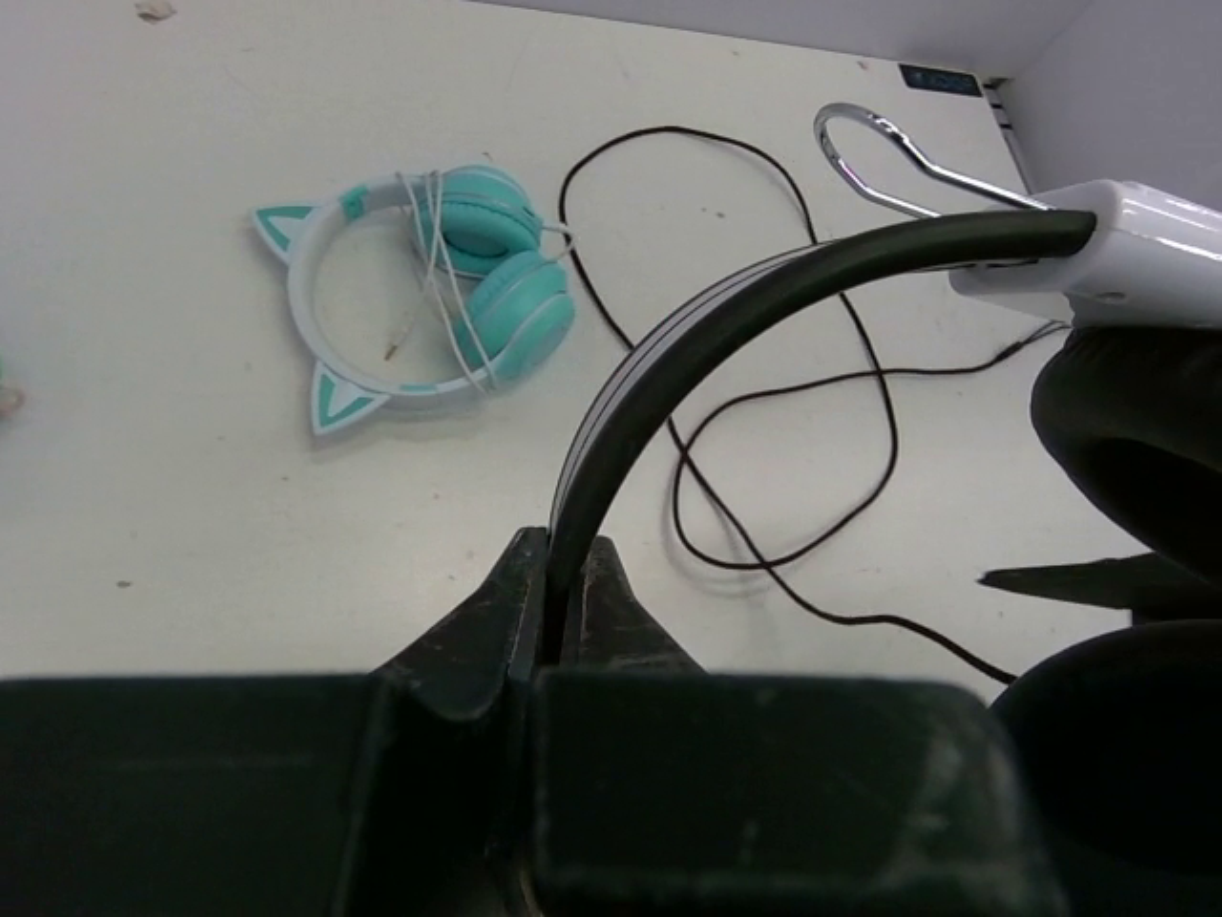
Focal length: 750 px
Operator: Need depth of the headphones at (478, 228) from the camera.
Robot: Approximately 501 mm
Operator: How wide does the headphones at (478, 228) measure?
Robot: Approximately 176 mm
